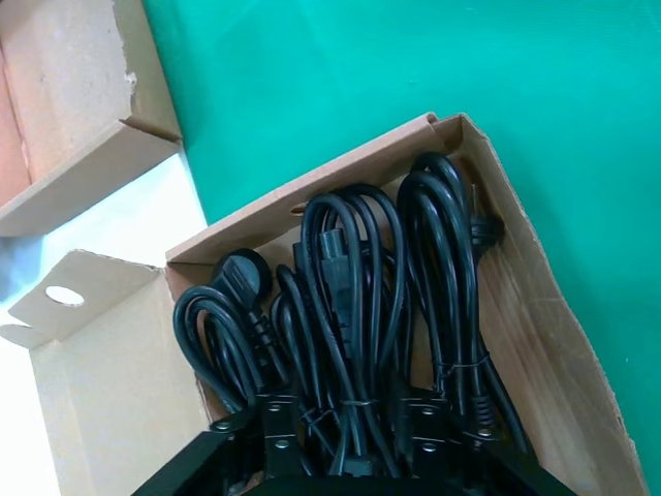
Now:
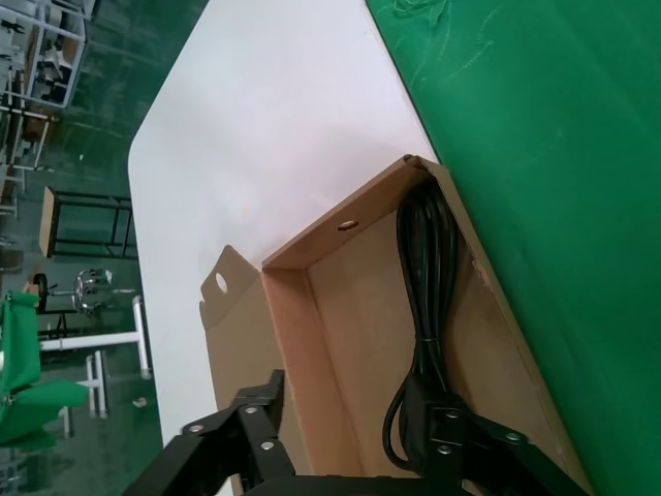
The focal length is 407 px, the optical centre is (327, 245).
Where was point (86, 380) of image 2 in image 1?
out of view
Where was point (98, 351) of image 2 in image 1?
out of view
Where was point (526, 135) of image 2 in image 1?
out of view
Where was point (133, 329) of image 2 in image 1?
out of view
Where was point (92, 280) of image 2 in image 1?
out of view
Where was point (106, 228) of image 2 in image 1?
out of view
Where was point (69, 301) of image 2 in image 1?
out of view
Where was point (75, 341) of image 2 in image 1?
out of view
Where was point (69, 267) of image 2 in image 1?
out of view
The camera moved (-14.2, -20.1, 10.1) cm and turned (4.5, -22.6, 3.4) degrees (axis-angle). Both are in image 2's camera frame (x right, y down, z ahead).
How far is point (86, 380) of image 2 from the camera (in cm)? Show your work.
In image 1: out of view, so can't triangulate
Depth by eye ≈ 320.0 cm
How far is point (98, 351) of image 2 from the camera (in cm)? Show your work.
In image 1: out of view, so can't triangulate
Depth by eye ≈ 326.9 cm
